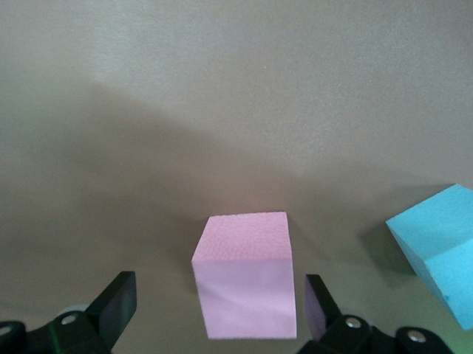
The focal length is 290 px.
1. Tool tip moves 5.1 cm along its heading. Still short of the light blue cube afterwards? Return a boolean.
false
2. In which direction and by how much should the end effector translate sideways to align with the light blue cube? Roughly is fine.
right by 14 cm
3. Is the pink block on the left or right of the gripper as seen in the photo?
right
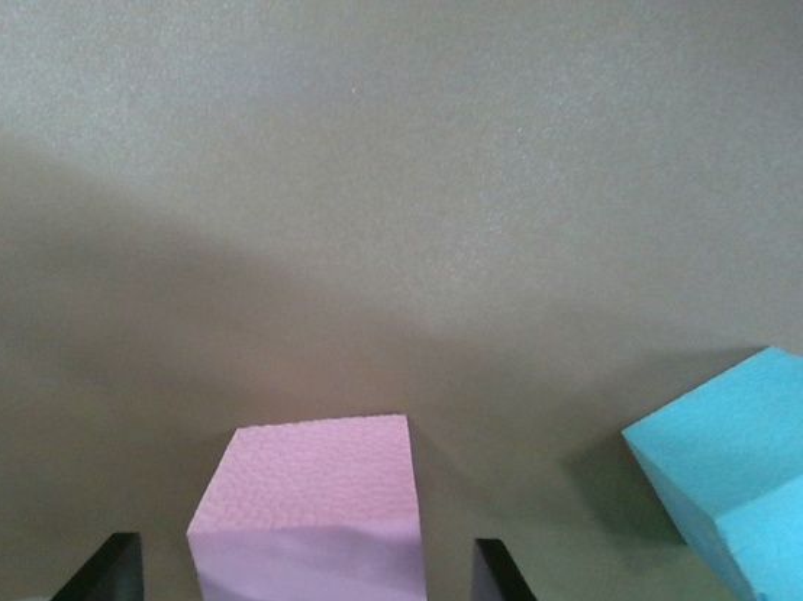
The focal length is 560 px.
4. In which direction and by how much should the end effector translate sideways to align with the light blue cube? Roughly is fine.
right by 12 cm
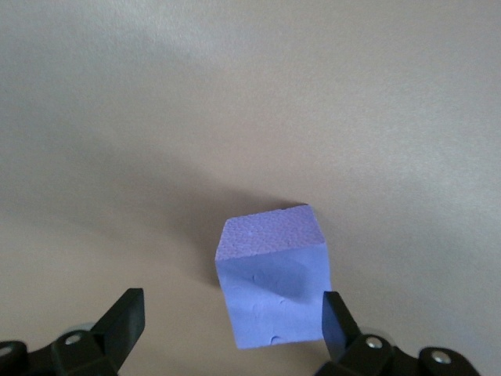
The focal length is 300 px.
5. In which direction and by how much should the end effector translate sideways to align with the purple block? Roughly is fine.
right by 2 cm
